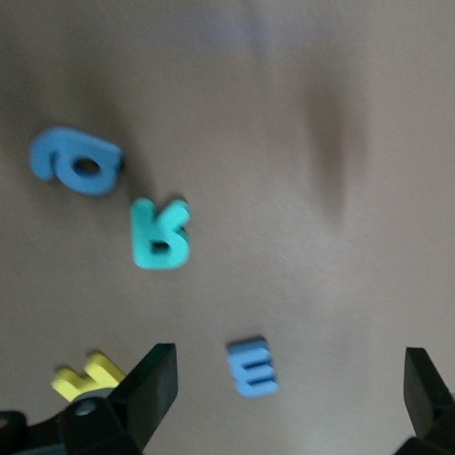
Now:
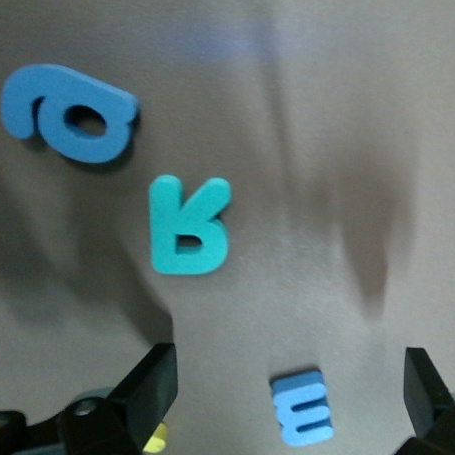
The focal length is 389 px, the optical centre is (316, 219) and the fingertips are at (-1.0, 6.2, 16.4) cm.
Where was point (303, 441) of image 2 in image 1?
[253, 392]
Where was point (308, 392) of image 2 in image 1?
[256, 356]
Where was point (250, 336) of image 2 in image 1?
[210, 312]
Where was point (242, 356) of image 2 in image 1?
[204, 328]
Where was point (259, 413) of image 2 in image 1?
[218, 371]
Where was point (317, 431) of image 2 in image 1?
[264, 385]
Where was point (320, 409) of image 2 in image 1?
[266, 369]
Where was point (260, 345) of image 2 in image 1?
[218, 319]
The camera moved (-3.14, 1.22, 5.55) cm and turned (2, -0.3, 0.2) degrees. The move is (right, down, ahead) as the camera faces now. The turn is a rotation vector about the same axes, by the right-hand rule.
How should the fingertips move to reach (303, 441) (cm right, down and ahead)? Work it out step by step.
Match in image 1: (253, 392)
Lens distortion: small
With the camera's turn undone = (253, 392) rotated by (-2, 0.3, -0.2) degrees = (255, 409)
Shift in x = 255 - 303 = -48 px
Pixels from centre = 255 - 316 = -61 px
Depth = (focal length · move right - pixels from centre · move ahead) / shift = (389 · (-3.14) - (-61) · 5.55) / (-48) = (-1221.46 - (-338.55)) / (-48) = -882.91 / (-48) = 18.4 cm
Right of the camera = (x - centre x) · depth / focal length = (303 - 316) · 18.4 / 389 = -0.6 cm
Down from the camera = (y - centre y) · depth / focal length = (441 - 219) · 18.4 / 389 = 10.5 cm
Offset = (right, down, depth) - fingertips = (-0.6, 10.5, 18.4) - (-1.0, 6.2, 16.4) = (0.4, 4.3, 2.0) cm
Between the fingers? no
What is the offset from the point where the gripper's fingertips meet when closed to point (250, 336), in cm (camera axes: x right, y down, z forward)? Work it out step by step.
Match in image 1: (210, 312)
Lens distortion: small
With the camera's turn undone = (210, 312) rotated by (-2, 0.3, -0.2) degrees = (212, 327)
Shift in x = 212 - 250 = -38 px
Pixels from centre = 212 - 316 = -104 px
Depth = (focal length · move right - pixels from centre · move ahead) / shift = (389 · (-3.14) - (-104) · 5.55) / (-38) = (-1221.46 - (-577.2)) / (-38) = -644.26 / (-38) = 17.0 cm
Right of the camera = (x - centre x) · depth / focal length = (250 - 316) · 17.0 / 389 = -2.9 cm
Down from the camera = (y - centre y) · depth / focal length = (336 - 219) · 17.0 / 389 = 5.1 cm
Offset = (right, down, depth) - fingertips = (-2.9, 5.1, 17.0) - (-1.0, 6.2, 16.4) = (-1.9, -1.1, 0.6) cm
Between the fingers? maybe
